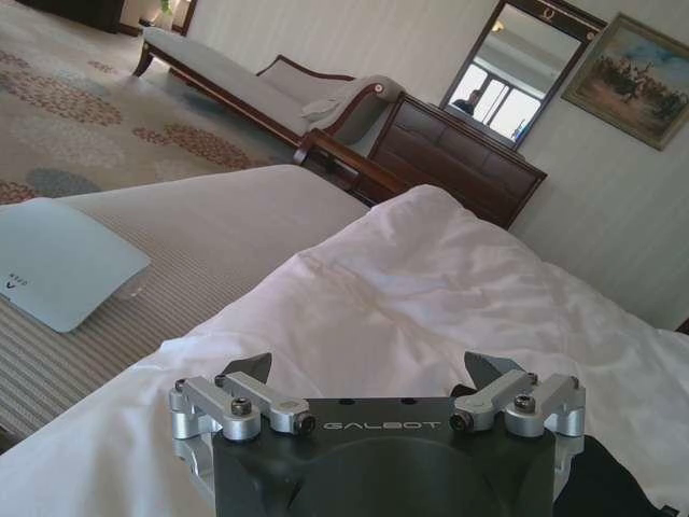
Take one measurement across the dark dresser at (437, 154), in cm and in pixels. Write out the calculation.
Actual span ≈ 113.7 cm
Edge pixels: (384, 125), (526, 203)
Span in pixels = √((526 − 384)² + (203 − 125)²) = 162 px
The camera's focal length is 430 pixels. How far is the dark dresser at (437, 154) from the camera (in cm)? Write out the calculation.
Distance = focal length × actual span / span in pixels = 430 × 113.7 / 162 = 301.8 cm
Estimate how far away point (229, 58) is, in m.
3.754
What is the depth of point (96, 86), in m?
2.617
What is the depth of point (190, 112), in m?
3.120
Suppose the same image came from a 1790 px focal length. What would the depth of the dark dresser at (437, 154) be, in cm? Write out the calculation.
Distance = focal length × actual span / span in pixels = 1790 × 113.7 / 162 = 1256.3 cm
